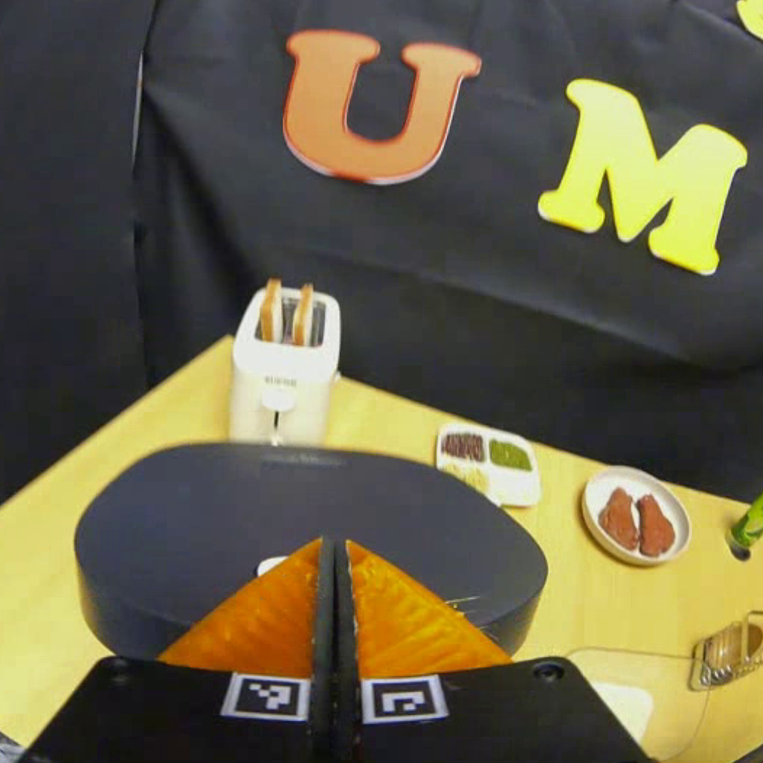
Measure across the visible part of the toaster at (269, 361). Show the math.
Actual span ~ 11.4 cm
Endpoints: (233, 359), (337, 366)
Apparent span = sqrt((337 - 233)**2 + (366 - 359)**2) = 104 px
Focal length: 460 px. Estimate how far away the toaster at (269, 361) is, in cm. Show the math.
Depth = focal length * actual span / apparent span = 460 * 11.4 / 104 = 50.4 cm
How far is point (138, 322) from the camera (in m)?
0.93
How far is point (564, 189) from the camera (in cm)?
64.4
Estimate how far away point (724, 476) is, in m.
0.74
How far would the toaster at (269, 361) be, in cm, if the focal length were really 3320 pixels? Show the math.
Depth = focal length * actual span / apparent span = 3320 * 11.4 / 104 = 363.9 cm
